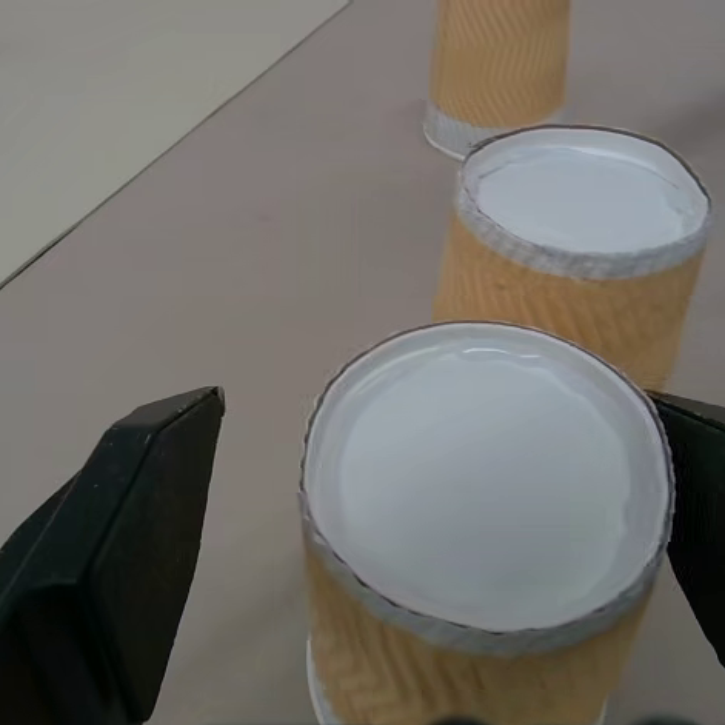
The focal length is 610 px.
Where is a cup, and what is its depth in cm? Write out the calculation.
Position in the image: (487, 477)
Opposite edges: (304, 530), (670, 525)
Span in pixels = sqrt((670 - 304)^2 + (530 - 525)^2) = 366 px
True span ≈ 4.5 cm
Depth = focal length * true span / span in pixels = 610 * 4.5 / 366 = 7.5 cm
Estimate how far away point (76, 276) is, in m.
0.260
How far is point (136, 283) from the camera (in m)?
0.253
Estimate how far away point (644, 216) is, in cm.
12.5
